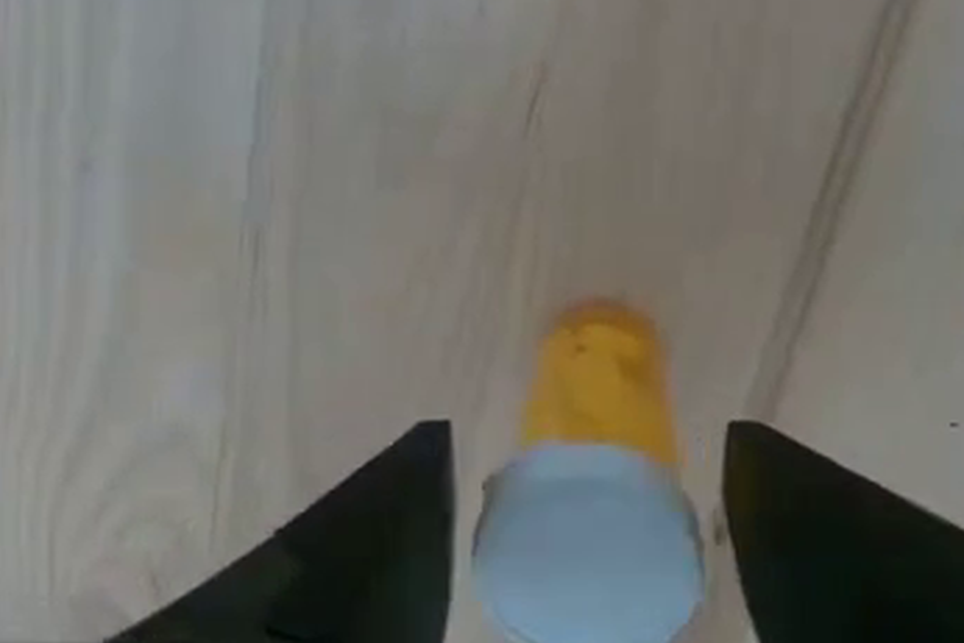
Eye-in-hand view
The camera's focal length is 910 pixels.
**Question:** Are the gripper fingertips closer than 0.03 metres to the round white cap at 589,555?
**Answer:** yes

